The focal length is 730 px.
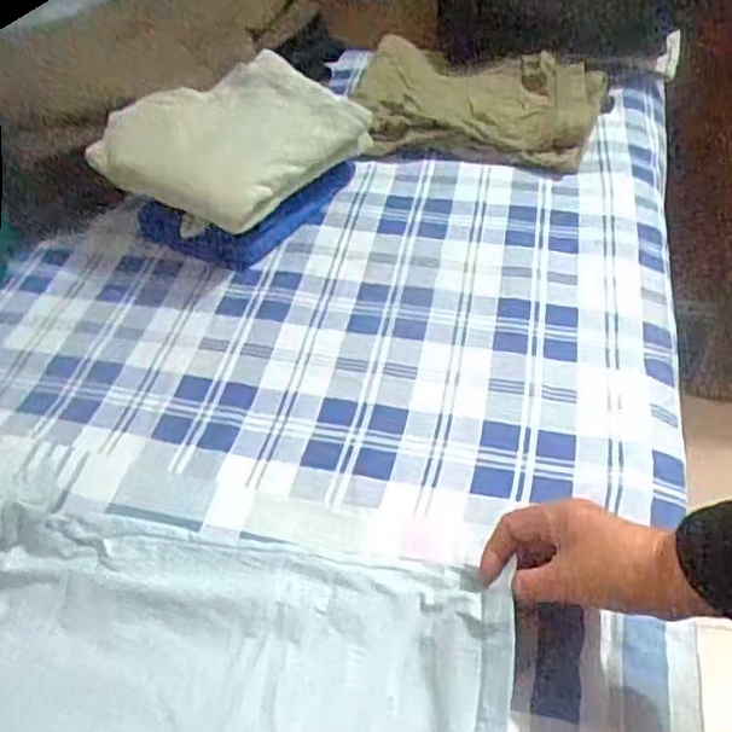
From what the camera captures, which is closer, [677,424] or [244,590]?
[244,590]

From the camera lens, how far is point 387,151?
0.952m

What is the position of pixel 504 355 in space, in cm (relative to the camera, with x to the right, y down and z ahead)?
(13.2, -1.0, 69.8)

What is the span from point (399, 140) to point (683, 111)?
0.468m

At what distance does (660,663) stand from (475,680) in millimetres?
141

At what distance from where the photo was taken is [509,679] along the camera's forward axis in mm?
447

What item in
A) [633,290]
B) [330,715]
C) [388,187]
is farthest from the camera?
[388,187]

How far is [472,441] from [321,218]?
0.374 metres

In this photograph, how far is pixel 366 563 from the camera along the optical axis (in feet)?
1.803

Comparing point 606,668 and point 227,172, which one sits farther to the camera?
point 227,172

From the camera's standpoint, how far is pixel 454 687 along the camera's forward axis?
0.460 m

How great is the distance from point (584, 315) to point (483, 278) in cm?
11.6

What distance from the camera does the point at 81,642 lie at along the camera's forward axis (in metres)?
0.517

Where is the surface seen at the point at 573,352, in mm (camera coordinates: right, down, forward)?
(198, -13, 699)

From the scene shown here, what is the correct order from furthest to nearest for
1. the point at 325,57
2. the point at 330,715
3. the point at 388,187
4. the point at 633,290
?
1. the point at 325,57
2. the point at 388,187
3. the point at 633,290
4. the point at 330,715

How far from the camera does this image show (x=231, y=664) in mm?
493

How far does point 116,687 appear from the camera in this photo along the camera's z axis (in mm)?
491

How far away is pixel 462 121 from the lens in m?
0.934

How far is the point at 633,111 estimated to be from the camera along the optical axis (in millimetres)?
1022

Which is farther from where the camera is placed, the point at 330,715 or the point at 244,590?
the point at 244,590

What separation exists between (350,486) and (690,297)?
1.022 m

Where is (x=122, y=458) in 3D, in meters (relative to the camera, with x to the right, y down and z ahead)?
(-0.218, 0.083, 0.655)

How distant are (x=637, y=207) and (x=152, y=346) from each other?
1.890ft
